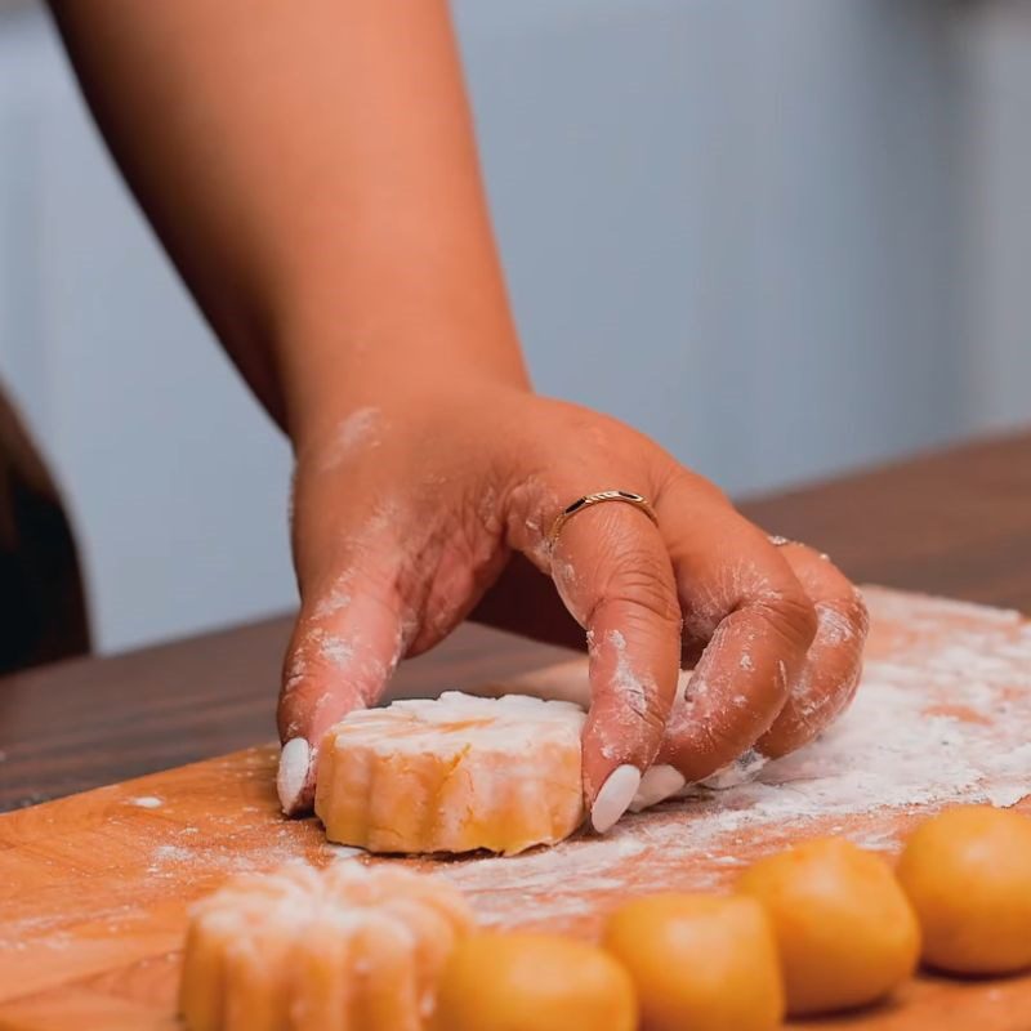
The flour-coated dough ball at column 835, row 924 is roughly 3 cm across.
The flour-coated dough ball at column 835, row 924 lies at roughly 51 cm from the camera.
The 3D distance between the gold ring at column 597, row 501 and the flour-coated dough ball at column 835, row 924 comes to 16 cm.
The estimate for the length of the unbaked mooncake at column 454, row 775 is 5 cm.
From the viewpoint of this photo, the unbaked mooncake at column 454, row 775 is 60 cm away.
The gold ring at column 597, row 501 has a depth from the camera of 65 cm.
